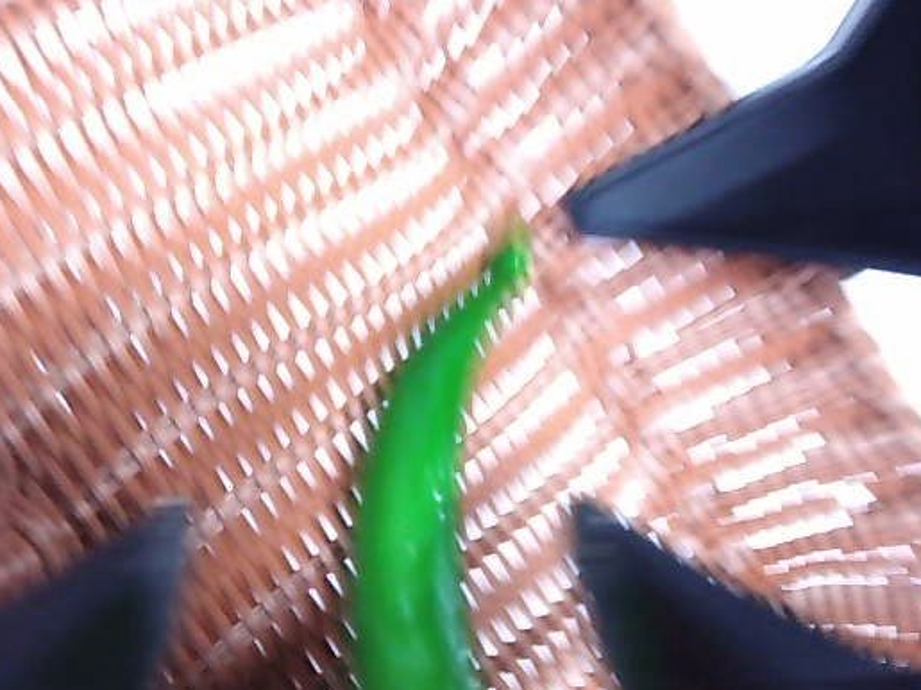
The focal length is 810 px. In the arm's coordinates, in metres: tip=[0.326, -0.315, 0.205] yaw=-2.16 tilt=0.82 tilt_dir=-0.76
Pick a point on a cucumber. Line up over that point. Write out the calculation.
Cucumber: pixel (422, 608)
Spot straight below the gripper: (356, 558)
Gap right in the picture: about 0.011 m
Gap up in the picture: about -0.009 m
Picture right, in the arm's axes = (cos(yaw), sin(yaw)) = (cos(-2.16), sin(-2.16)) = (-0.556, -0.831)
Picture up, in the arm's axes = (-sin(yaw), cos(yaw)) = (0.831, -0.556)
Move = gap right * picture right + gap up * picture up = 0.011 * (-0.556, -0.831) + (-0.009) * (0.831, -0.556) = (-0.014, -0.004) m
Goal = tip + move = (0.326, -0.315) + (-0.014, -0.004) = (0.312, -0.319) m
Distance to move = sqrt((-0.014)^2 + (-0.004)^2) = 0.015 m
Lined up already (within 0.02 m)? 0.015 < 0.02, so yes
